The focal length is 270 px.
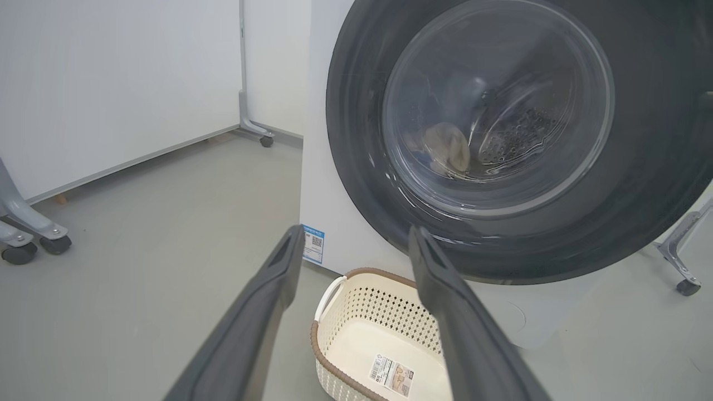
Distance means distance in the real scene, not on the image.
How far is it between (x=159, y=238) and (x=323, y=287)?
488 mm

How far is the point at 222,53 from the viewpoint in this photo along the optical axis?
3.474 ft

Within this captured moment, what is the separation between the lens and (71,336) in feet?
1.623

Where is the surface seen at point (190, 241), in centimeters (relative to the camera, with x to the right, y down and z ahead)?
(-46.2, 13.0, 75.0)

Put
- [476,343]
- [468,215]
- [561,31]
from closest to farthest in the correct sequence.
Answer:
[476,343] → [561,31] → [468,215]

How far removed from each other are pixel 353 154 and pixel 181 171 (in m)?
0.879

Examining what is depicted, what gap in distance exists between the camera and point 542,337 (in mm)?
553

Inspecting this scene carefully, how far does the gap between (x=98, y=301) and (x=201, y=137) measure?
29.92 inches

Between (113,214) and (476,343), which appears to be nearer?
(476,343)

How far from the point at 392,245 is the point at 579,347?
1.795 ft

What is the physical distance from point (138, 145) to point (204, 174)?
0.772 feet

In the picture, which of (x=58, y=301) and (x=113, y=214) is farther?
(x=113, y=214)

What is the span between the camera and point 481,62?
403mm

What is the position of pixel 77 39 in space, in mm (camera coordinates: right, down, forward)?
(-760, -430, 679)

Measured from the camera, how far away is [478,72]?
412mm

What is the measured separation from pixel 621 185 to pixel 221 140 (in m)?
1.430

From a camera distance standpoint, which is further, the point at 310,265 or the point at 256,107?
the point at 256,107

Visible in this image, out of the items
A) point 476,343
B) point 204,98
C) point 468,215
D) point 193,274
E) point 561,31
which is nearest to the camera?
point 476,343

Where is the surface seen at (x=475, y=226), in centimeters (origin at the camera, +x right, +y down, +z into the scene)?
(20.6, 5.3, 46.5)

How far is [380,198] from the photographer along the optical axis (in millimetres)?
508

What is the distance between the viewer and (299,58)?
1047mm

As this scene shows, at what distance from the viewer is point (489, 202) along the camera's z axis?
1.551 ft

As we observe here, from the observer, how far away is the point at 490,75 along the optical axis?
0.408 metres
